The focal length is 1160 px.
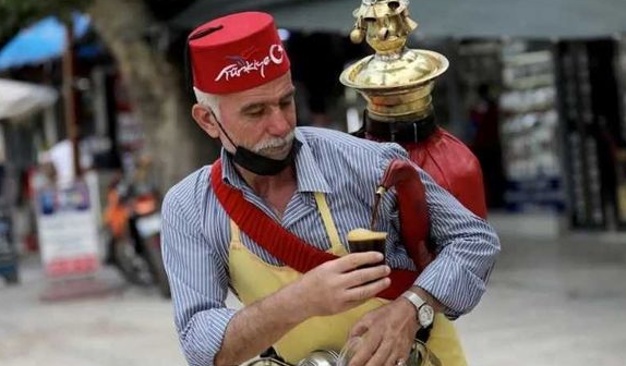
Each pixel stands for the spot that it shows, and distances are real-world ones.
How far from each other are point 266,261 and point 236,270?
86 millimetres

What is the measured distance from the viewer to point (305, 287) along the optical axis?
6.80 feet

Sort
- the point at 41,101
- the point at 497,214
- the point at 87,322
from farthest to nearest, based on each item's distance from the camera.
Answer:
the point at 41,101
the point at 497,214
the point at 87,322

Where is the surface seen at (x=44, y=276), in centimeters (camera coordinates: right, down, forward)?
(-321, 112, 1396)

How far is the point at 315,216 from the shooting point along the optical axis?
2356 millimetres

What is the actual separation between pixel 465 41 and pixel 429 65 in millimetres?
11269

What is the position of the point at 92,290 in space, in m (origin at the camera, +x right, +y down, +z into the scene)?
(-2.19, 1.06, 11.57)

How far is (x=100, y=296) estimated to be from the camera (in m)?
11.5

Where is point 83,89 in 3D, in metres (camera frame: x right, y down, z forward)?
(-4.13, -1.68, 20.96)

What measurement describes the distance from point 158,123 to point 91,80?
9288mm

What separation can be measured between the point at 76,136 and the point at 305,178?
14167 mm

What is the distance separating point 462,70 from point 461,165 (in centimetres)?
1183

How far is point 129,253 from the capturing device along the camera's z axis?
1155cm

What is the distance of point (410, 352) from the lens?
7.62ft

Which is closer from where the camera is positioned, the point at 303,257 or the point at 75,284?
the point at 303,257

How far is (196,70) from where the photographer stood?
235 centimetres

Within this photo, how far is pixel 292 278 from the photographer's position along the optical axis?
92.0 inches

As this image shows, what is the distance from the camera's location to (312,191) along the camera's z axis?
2.36 metres

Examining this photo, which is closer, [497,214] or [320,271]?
[320,271]

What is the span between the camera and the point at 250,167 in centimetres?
235

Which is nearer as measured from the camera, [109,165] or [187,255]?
[187,255]

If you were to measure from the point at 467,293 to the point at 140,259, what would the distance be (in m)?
9.48

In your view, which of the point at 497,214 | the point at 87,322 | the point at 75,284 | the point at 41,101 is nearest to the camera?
the point at 87,322
